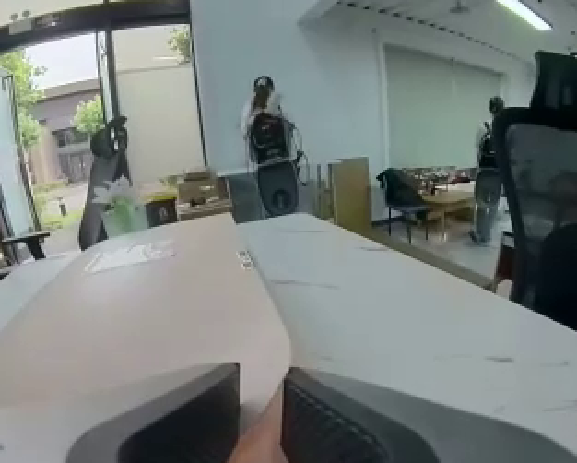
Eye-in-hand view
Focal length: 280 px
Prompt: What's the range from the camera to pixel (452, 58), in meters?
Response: 3.398 m or so.

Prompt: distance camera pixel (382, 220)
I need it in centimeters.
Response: 367.4 cm from the camera.

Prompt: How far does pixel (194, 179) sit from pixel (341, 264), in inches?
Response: ~92.3 in

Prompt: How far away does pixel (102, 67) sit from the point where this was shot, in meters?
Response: That's 2.319 m.

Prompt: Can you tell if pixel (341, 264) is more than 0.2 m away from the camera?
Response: Yes.

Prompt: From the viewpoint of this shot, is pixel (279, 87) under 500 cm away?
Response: Yes.

